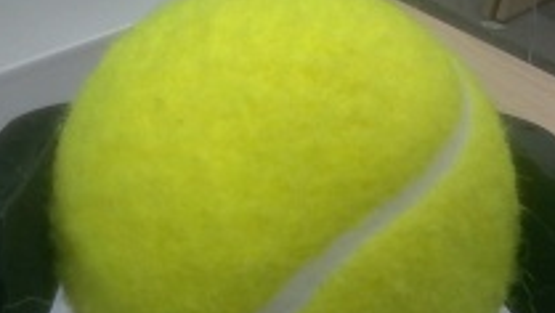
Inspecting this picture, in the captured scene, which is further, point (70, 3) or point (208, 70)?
point (70, 3)

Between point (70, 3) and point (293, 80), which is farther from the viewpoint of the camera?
point (70, 3)

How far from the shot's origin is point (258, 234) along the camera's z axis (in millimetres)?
65

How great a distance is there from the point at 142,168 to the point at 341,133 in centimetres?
2.3

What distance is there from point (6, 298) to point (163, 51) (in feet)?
0.114

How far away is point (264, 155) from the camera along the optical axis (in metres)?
0.066

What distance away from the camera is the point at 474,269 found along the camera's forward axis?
0.075m

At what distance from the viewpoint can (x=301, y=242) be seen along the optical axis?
6.6cm

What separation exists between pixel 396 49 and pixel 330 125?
1.5 cm

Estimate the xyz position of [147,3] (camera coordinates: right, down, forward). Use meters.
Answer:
(-0.080, -0.093, 0.340)

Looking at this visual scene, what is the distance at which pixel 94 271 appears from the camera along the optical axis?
0.238ft

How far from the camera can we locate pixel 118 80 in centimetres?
7.2

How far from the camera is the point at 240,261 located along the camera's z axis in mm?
66

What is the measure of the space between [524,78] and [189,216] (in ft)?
1.372

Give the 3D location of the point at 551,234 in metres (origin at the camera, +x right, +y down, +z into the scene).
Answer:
(0.036, 0.010, 0.083)

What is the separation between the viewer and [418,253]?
70 mm

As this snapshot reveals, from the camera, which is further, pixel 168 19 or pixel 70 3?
pixel 70 3

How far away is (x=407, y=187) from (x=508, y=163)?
0.020 meters

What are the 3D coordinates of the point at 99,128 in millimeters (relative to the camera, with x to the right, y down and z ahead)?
(-23, -3, 71)

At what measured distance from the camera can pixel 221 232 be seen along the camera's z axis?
65mm
